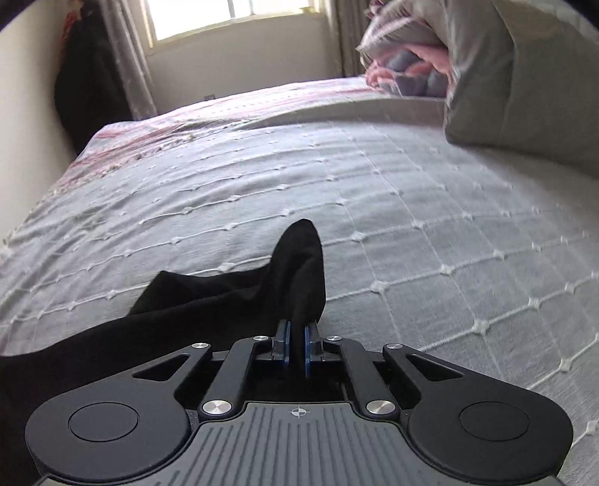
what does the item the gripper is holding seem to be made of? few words soft fabric
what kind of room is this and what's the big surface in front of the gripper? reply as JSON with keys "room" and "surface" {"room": "bedroom", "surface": "bed"}
please estimate depth for the grey quilted bedspread @ [430, 261] Roughly 0.254 metres.
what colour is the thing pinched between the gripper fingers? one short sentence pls It is black.
